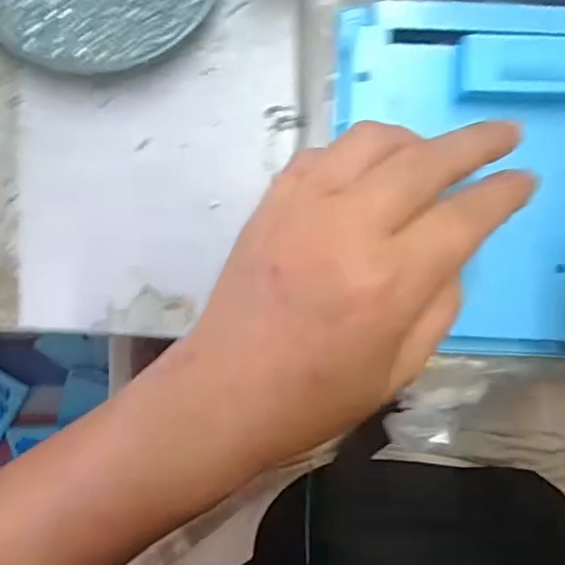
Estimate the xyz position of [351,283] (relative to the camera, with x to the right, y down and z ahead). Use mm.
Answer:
(20, 0, 166)

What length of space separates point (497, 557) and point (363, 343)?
25.5cm

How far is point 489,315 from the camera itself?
0.821 feet

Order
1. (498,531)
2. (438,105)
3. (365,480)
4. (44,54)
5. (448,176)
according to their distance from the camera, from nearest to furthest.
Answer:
(448,176), (438,105), (44,54), (498,531), (365,480)

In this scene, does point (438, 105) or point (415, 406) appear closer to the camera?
point (438, 105)

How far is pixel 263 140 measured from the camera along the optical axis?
0.990 ft

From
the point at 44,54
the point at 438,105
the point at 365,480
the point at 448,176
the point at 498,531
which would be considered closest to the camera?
the point at 448,176

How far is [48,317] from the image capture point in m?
0.304

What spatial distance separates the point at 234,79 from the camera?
0.978 ft

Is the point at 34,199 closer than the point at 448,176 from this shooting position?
No

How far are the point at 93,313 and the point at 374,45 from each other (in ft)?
0.663

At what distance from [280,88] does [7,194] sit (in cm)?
16.2

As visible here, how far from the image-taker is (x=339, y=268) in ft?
0.549

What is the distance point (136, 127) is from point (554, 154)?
0.210 meters

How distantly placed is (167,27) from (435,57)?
0.141m

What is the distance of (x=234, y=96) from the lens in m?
0.299

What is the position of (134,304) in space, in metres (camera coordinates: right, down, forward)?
(-0.082, 0.011, 0.305)

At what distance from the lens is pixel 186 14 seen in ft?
0.932

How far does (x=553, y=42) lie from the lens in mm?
239

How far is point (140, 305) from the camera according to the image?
0.305 m

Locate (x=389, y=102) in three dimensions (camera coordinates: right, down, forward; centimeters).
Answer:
(4.8, -8.2, 24.7)

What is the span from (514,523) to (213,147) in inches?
11.41

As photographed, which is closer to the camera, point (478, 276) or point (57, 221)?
point (478, 276)
